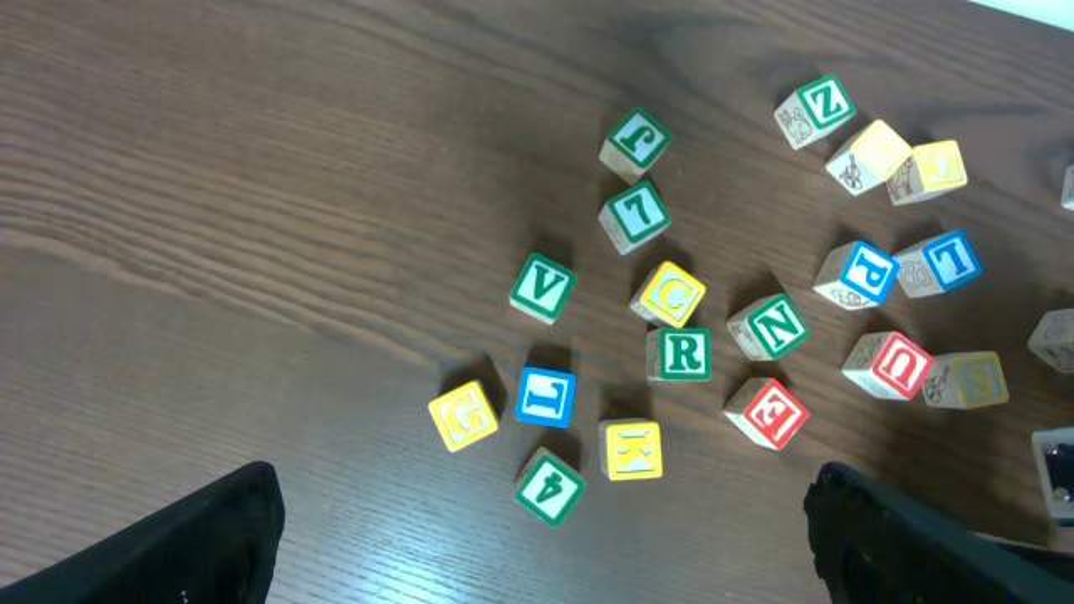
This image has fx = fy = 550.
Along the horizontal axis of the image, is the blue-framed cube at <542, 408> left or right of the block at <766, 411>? left
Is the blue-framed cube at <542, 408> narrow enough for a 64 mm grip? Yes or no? yes
